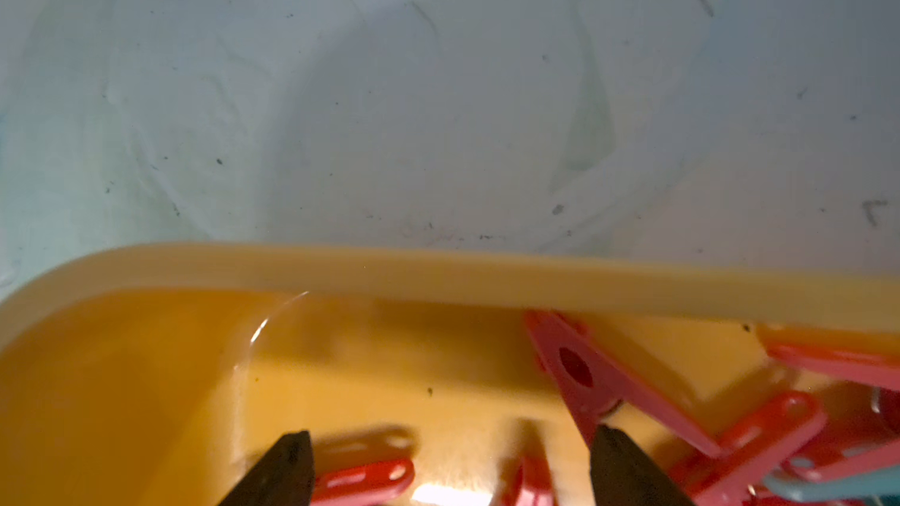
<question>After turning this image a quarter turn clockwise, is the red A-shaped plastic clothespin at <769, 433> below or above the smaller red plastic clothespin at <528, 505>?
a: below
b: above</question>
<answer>a</answer>
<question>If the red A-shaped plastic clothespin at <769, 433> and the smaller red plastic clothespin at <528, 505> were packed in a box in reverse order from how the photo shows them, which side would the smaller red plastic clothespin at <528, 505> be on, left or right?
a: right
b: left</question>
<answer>a</answer>
